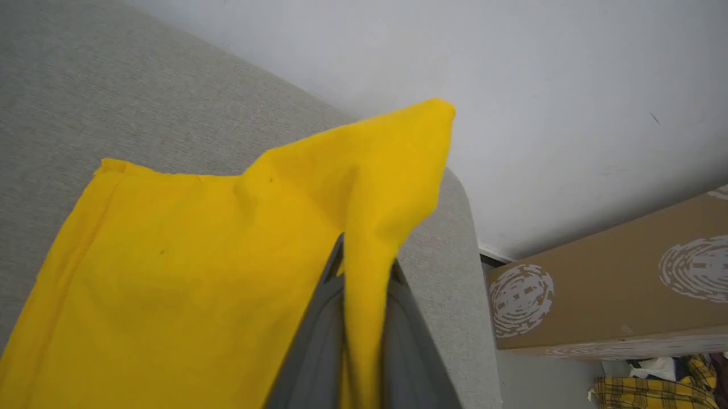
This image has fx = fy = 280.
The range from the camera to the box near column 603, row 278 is 24.6 in.
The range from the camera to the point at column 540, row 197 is 26.1 in.
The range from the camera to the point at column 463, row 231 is 15.6 in.
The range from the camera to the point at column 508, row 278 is 32.2 in.
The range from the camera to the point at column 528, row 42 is 15.8 in.
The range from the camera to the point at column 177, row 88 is 10.3 in.
